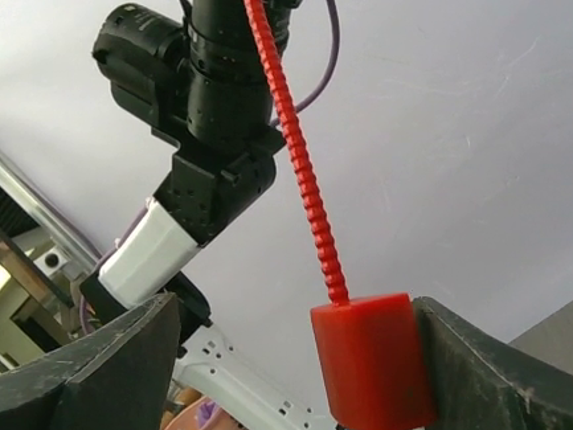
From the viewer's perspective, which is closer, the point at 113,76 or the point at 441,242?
the point at 113,76

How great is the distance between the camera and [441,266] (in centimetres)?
78.6

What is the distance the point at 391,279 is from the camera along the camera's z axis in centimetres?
81.0

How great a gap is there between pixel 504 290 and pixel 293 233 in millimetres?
336

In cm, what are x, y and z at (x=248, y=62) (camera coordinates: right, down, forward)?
(-2.2, -8.7, 30.4)

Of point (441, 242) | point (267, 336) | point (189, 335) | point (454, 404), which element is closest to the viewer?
point (454, 404)

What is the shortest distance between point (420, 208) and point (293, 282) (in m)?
0.241

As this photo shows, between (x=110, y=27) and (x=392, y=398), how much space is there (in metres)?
0.317

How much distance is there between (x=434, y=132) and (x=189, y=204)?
45.9 cm

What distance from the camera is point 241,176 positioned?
0.371m

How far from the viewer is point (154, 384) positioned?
0.127 m

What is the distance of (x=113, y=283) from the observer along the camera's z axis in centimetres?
51.2

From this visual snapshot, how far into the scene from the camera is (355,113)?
2.483 feet

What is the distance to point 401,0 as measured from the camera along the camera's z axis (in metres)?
0.703

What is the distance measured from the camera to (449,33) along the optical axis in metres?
0.699

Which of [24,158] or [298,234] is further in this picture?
[24,158]

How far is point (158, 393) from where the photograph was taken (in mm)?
131

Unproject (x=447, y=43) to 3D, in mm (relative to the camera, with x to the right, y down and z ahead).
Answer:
(217, -230, 703)

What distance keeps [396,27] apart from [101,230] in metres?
0.582

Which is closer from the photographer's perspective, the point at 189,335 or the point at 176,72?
the point at 176,72

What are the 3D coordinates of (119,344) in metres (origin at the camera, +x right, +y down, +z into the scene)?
(-0.034, 0.026, 0.104)

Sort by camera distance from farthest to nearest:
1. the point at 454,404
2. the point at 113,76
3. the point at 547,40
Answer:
the point at 547,40, the point at 113,76, the point at 454,404

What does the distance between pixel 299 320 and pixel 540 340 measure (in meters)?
0.376
